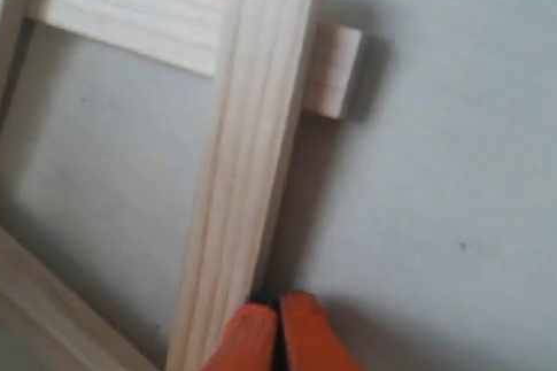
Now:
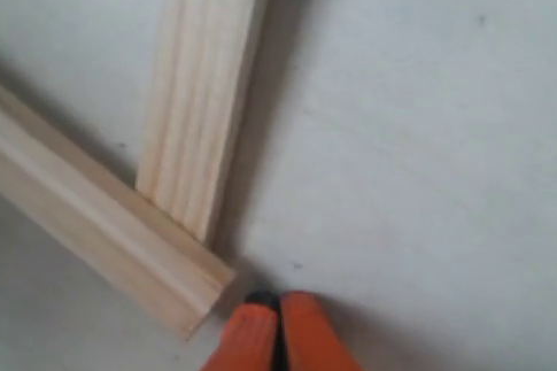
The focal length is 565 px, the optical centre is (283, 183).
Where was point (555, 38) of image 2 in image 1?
[523, 262]
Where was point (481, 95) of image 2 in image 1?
[462, 307]
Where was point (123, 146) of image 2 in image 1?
[154, 326]
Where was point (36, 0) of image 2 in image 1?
[87, 201]
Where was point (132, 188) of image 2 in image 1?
out of view
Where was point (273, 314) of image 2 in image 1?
on the gripper
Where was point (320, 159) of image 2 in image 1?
hidden
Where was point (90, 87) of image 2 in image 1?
[128, 274]
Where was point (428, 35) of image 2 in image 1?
[412, 251]
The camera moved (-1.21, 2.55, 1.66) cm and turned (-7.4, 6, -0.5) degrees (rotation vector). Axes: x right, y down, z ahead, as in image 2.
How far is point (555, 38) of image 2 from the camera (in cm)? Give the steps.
Same point in image 1: (523, 262)
Lens distortion: small
Corrected for the turn = (523, 262) rotated by (7.4, -6, 0.5) degrees = (454, 189)
Parallax in y = 189 - 38 = 151 px
Pixels from centre = 189 - 183 = 6 px
Depth = (focal length * move down - pixels from centre * move ahead) / parallax = (565 * 2.55 - 6 * 1.66) / 151 = (1440.75 - 9.96) / 151 = 1430.79 / 151 = 9.5 cm
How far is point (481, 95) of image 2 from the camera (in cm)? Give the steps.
Same point in image 1: (462, 307)
Lens distortion: small
Corrected for the turn = (462, 307) rotated by (7.4, -6, 0.5) degrees = (395, 231)
Parallax in y = 231 - 95 = 136 px
Pixels from centre = 231 - 183 = 48 px
Depth = (focal length * move down - pixels from centre * move ahead) / parallax = (565 * 2.55 - 48 * 1.66) / 136 = (1440.75 - 79.68) / 136 = 1361.07 / 136 = 10.0 cm
